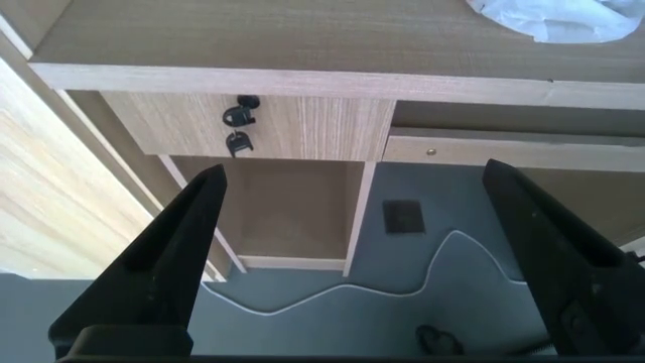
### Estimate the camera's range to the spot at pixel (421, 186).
109.0 cm.

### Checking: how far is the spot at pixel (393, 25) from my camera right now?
31.0 cm.

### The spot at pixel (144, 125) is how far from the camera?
35.4 cm.

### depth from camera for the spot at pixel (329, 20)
31.2 cm.

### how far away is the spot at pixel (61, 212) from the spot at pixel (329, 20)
46.5 cm.

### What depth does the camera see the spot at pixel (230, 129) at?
36.1 cm.

